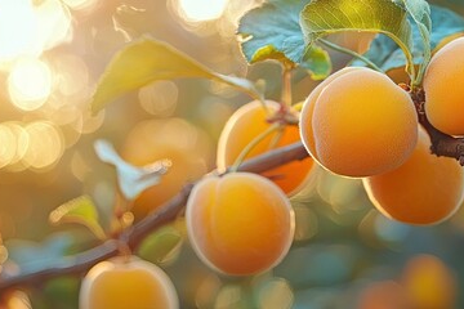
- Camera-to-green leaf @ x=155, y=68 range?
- roughly 60.3 cm
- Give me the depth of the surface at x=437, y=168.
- roughly 54.5 cm
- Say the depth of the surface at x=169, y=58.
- roughly 59.9 cm
